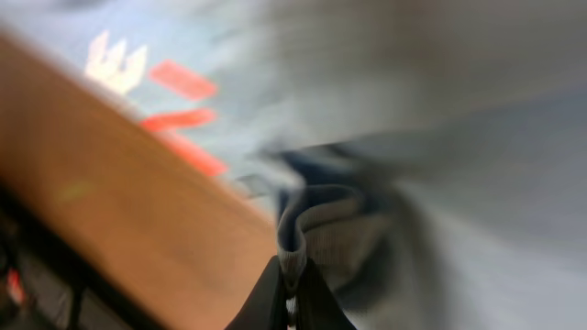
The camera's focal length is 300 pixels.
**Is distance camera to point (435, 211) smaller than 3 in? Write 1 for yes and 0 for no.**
0

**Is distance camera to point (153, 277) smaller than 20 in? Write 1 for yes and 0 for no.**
1

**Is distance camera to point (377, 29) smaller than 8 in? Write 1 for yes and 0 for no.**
1

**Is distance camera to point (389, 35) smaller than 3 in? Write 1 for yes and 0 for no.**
0

